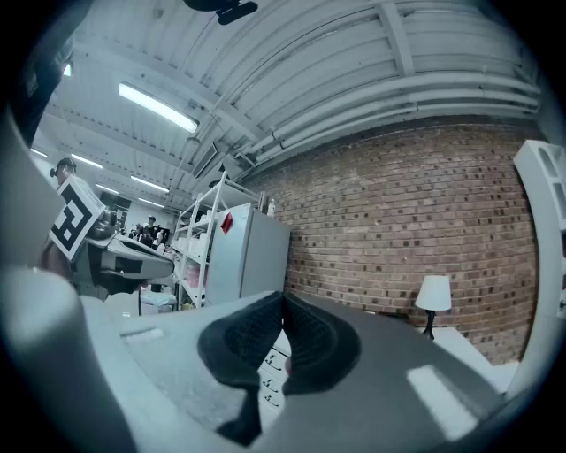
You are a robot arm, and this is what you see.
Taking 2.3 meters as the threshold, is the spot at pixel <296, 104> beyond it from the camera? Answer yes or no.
No
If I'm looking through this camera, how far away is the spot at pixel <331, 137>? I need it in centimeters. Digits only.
136.0
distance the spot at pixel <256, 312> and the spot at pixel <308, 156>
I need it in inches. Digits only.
70.1
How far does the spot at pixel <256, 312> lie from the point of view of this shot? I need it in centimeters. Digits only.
7.6
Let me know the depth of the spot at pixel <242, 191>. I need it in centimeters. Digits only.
160.7
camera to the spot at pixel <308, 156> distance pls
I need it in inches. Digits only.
61.2
